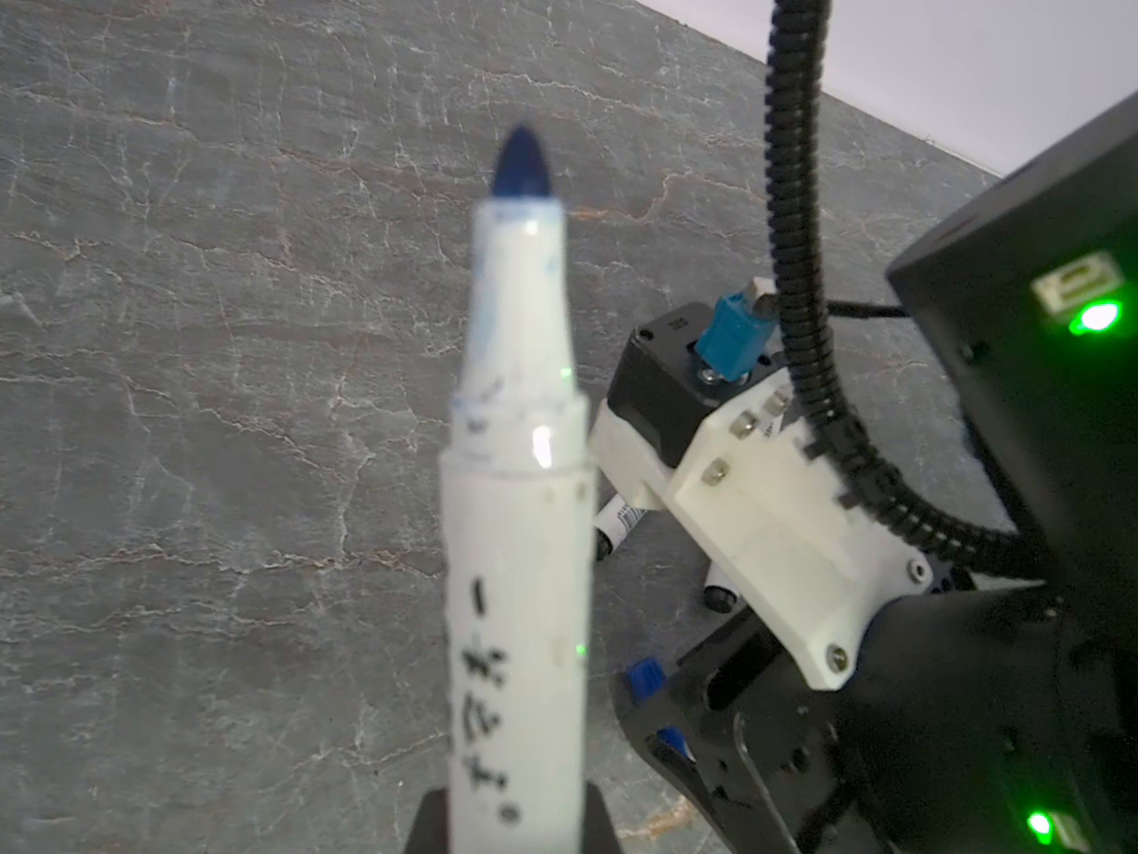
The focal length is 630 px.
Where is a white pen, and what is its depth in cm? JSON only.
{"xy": [505, 848], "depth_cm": 5.8}
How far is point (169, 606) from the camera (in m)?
0.207
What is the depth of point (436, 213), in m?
0.297
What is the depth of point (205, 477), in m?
0.224
